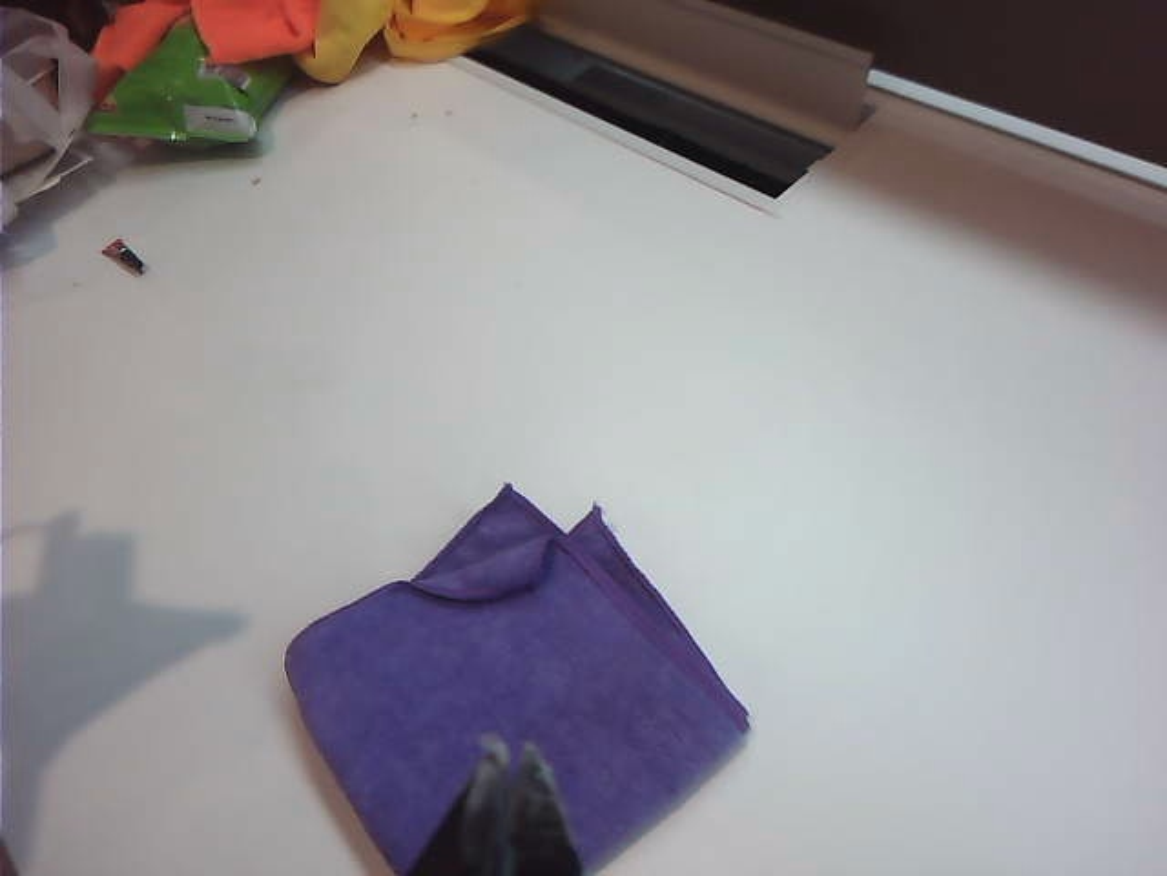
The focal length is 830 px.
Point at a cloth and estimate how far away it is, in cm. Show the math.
Location: (529, 637)
Edges: (358, 812), (661, 599)
Apparent size = √((661 - 358)² + (812 - 599)²) = 370 px
Physical size ≈ 15.9 cm
Depth = focal length × physical size / apparent size = 830 × 15.9 / 370 = 35.7 cm
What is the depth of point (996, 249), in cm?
51.3
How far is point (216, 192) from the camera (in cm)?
67.7
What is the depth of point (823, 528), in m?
0.418
